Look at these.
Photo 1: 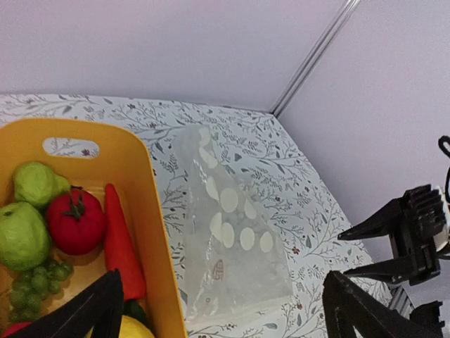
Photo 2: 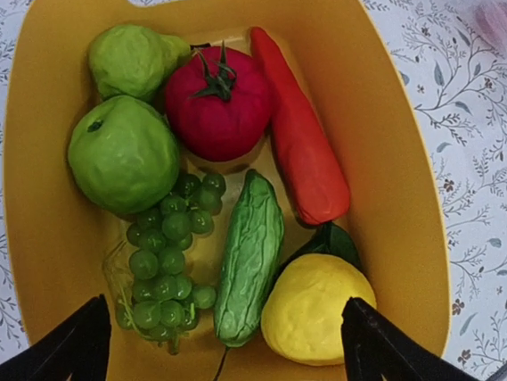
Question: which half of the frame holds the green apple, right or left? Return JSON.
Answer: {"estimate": "left"}

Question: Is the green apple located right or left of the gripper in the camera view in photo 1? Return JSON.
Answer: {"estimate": "left"}

